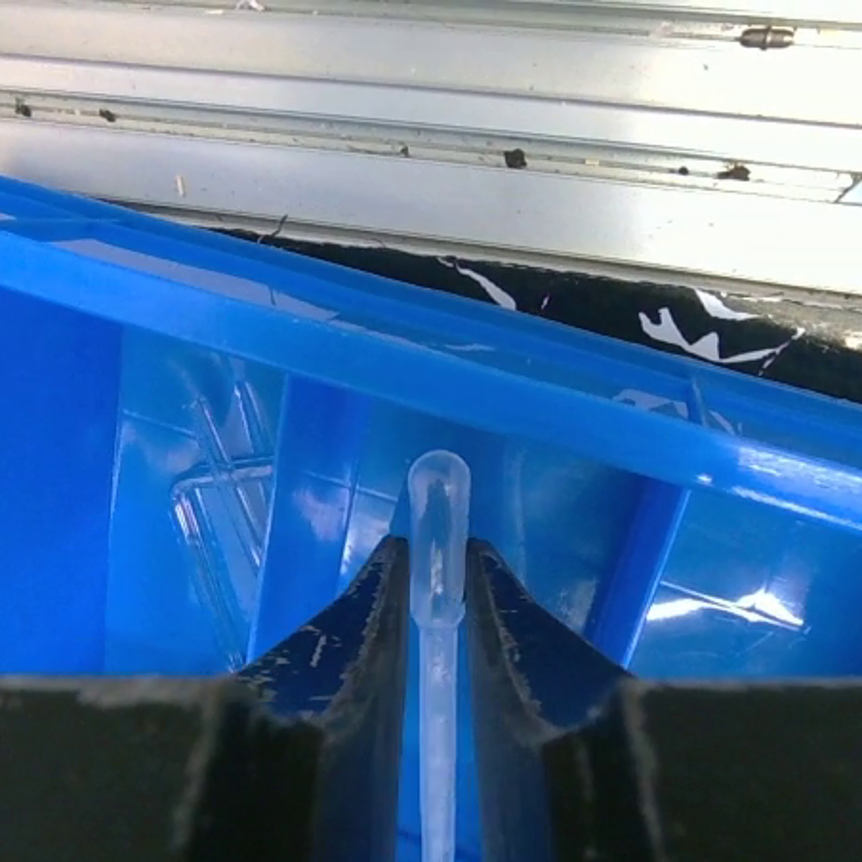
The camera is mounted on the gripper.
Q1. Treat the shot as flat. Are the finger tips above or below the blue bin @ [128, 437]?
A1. below

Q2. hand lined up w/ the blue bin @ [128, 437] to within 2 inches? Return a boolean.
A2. false

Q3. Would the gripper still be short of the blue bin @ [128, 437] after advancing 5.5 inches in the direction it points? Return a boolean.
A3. false

